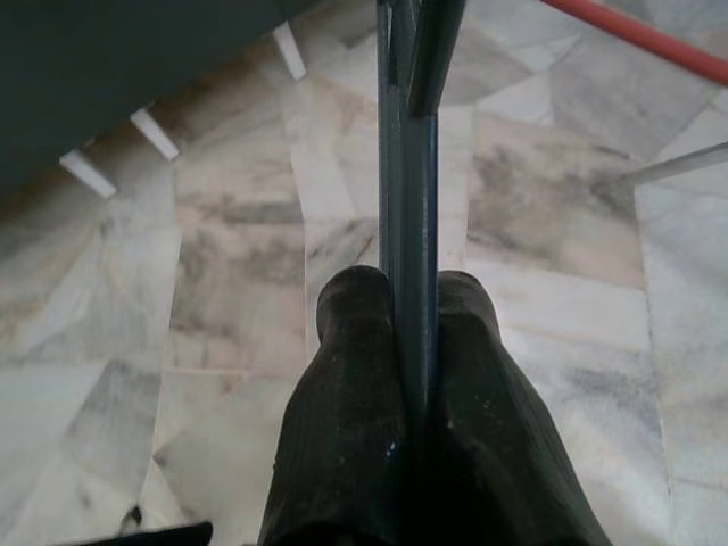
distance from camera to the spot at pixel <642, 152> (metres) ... 0.893
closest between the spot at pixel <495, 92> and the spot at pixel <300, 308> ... spot at pixel <300, 308>
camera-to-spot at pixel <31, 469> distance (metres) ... 0.861
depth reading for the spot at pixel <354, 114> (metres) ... 1.111
